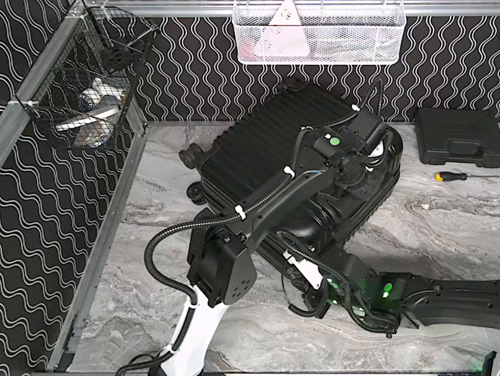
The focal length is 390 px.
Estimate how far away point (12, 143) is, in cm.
67.7
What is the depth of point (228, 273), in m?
0.51
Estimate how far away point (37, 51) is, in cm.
80.4
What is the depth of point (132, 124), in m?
1.24
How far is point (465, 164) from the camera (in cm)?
112.0
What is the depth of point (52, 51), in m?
0.82
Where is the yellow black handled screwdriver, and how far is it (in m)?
(441, 176), 1.077 m
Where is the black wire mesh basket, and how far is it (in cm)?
(82, 96), 85.5 cm
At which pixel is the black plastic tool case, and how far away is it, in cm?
(468, 136), 112.6 cm
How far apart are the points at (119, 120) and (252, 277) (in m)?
0.43
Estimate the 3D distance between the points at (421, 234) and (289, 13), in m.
0.63
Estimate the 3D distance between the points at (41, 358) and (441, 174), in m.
1.04
